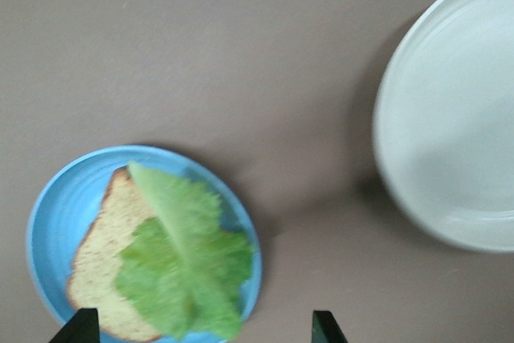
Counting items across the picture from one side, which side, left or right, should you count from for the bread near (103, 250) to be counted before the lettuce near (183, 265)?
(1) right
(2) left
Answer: 2
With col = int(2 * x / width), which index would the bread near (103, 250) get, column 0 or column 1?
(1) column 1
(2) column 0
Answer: 2
